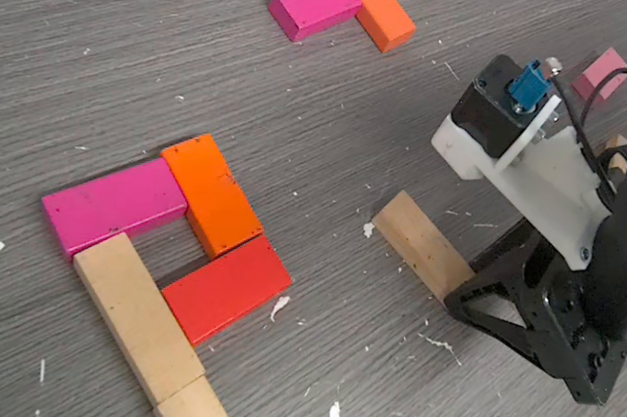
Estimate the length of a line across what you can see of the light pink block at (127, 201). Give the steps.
Physical size ≈ 5.9 cm
Edges: (55, 228), (176, 183)
Size in pixels = sqrt((176 - 55)^2 + (228 - 183)^2) = 129 px
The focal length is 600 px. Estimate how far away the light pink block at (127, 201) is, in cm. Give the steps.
Depth = focal length * physical size / size in pixels = 600 * 5.9 / 129 = 27.4 cm
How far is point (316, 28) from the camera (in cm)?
40.4
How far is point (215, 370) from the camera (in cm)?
29.5
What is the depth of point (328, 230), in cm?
35.5
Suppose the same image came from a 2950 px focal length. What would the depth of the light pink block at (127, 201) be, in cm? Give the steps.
Depth = focal length * physical size / size in pixels = 2950 * 5.9 / 129 = 134.9 cm
